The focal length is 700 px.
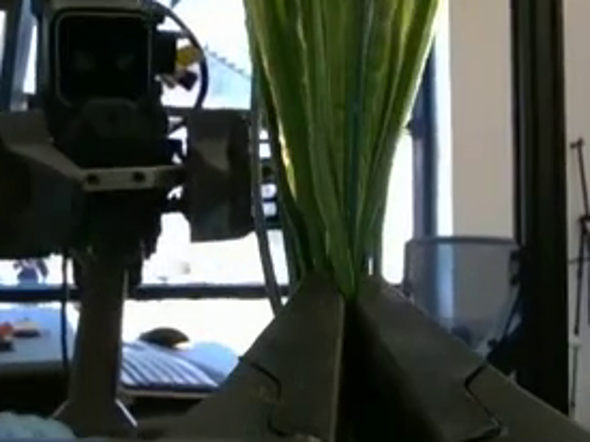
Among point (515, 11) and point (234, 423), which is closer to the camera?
point (234, 423)

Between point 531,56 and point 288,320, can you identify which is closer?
point 288,320

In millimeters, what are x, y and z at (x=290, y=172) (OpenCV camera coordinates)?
(-1, -8, 110)

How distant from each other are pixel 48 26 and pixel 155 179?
8.2 centimetres

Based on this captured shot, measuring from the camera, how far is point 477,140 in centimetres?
324.7

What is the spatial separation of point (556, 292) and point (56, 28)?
44.2cm

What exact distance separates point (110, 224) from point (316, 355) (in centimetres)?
23.6

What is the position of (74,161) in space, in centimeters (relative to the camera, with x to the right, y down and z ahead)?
(-9.3, -2.5, 28.9)

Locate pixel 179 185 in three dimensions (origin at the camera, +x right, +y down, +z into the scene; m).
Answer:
(-0.052, -0.016, 0.310)

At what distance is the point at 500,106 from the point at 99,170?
3.175 metres

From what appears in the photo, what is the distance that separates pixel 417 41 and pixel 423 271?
2811mm

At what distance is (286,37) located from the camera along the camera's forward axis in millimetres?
107

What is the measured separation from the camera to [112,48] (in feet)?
1.013

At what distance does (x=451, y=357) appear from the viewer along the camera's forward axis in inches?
2.95

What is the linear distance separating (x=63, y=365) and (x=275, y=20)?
805 mm

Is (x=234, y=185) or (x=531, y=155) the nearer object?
(x=234, y=185)

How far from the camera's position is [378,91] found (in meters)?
0.107

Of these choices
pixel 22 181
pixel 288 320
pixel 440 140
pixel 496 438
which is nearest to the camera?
pixel 496 438

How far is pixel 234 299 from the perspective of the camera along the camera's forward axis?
131.40 inches

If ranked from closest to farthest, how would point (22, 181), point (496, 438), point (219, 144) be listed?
1. point (496, 438)
2. point (22, 181)
3. point (219, 144)

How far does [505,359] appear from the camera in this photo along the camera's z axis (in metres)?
0.570

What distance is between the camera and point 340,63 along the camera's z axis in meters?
0.106

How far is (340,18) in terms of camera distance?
10.5 centimetres
